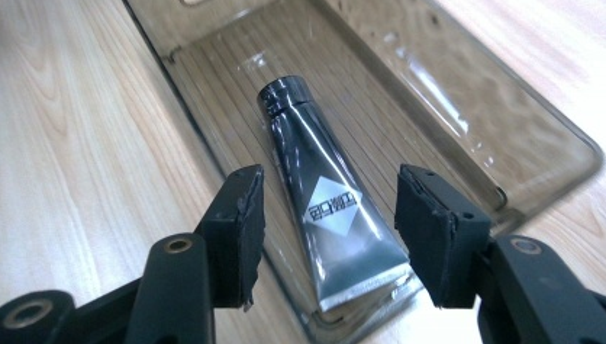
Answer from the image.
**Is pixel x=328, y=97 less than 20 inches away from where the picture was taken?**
Yes

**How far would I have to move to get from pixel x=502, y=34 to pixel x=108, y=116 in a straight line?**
Roughly 13.1 inches

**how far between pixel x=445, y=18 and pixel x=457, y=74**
Roughly 1.4 inches

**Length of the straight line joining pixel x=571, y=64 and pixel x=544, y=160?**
Roughly 5.2 inches

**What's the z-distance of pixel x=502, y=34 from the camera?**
Roughly 10.1 inches

